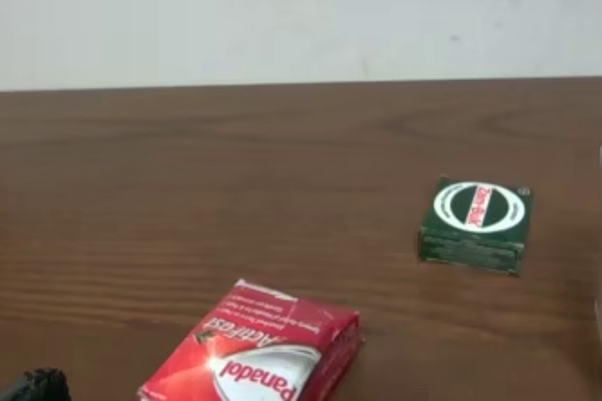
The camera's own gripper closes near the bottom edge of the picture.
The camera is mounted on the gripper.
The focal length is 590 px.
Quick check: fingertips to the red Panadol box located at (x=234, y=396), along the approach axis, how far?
11.6 centimetres
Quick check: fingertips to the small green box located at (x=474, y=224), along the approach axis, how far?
23.8 centimetres
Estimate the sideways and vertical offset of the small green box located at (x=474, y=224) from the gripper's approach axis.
8.3 centimetres right, 10.4 centimetres down
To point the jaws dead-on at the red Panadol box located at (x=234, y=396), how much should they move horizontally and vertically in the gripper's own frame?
4.4 centimetres left, 12.0 centimetres down
